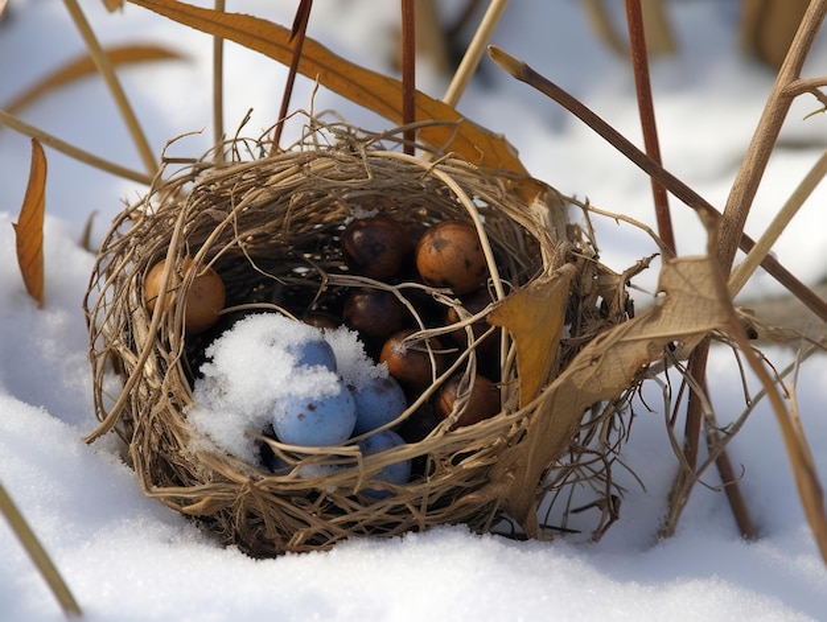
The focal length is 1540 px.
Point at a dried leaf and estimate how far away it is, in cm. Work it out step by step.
Pixel: (612, 373)
Endpoints: (496, 483), (715, 262)
Apparent span = sqrt((715 - 496)**2 + (483 - 262)**2) = 311 px
True span ~ 6.7 cm
Depth = focal length * true span / apparent span = 1540 * 6.7 / 311 = 33.2 cm
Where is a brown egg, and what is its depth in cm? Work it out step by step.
Pixel: (196, 295)
Endpoints: (147, 276), (222, 308)
Apparent span = sqrt((222 - 147)**2 + (308 - 276)**2) = 82 px
True span ~ 2.0 cm
Depth = focal length * true span / apparent span = 1540 * 2.0 / 82 = 37.6 cm
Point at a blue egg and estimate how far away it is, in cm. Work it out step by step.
Pixel: (316, 419)
Endpoints: (272, 425), (356, 412)
Apparent span = sqrt((356 - 272)**2 + (425 - 412)**2) = 85 px
True span ~ 1.9 cm
Depth = focal length * true span / apparent span = 1540 * 1.9 / 85 = 34.4 cm
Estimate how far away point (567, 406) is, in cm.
33.7
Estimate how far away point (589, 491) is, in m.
0.398
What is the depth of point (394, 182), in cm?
39.1
